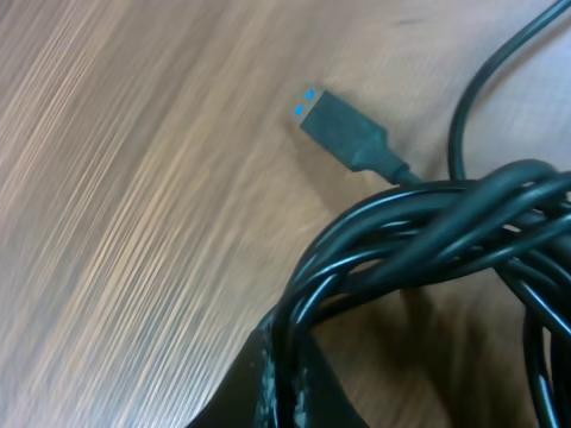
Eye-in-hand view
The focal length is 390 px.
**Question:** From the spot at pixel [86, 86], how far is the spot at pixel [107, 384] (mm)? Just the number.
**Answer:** 127

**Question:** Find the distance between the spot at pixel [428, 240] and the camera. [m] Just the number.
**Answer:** 0.08

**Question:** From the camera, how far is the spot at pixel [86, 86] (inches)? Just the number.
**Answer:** 7

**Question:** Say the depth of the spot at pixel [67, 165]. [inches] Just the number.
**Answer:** 6

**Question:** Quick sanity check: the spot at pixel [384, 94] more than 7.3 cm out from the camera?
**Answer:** yes

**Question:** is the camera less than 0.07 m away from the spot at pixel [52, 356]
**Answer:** no

